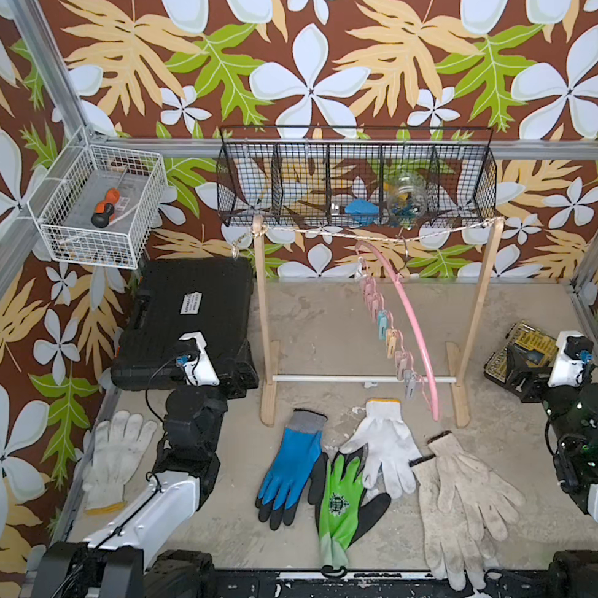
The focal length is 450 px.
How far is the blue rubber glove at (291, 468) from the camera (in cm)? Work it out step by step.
True span ≈ 23.3 cm
Edges: (267, 525), (315, 412)
Apparent span = sqrt((315 - 267)^2 + (525 - 412)^2) = 123 px
Distance = focal length * true span / apparent span = 450 * 23.3 / 123 = 85.2 cm
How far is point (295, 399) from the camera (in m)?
1.01
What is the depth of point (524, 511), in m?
0.85
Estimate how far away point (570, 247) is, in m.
1.20
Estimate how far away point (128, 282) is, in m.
1.17
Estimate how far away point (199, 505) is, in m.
0.63
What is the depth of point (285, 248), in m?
1.20
